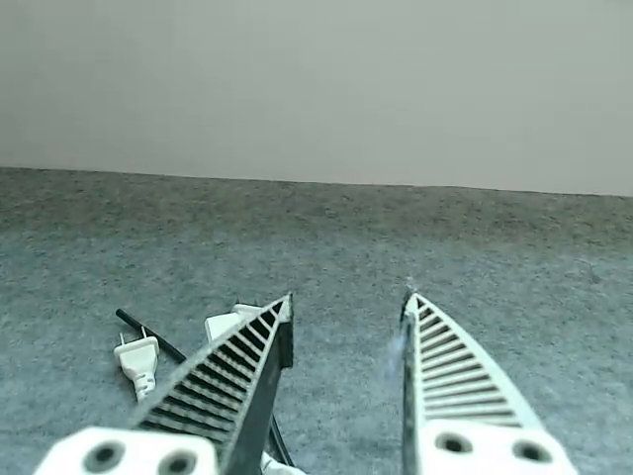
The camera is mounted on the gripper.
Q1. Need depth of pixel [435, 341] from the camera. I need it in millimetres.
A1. Approximately 106 mm.

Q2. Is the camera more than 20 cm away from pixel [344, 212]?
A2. Yep.

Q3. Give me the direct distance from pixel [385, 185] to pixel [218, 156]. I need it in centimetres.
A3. Approximately 17.5 cm.

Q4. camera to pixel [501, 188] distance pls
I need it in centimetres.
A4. Approximately 48.0 cm.

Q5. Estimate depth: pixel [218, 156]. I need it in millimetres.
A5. Approximately 455 mm.

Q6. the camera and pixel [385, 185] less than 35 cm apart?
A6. Nope.

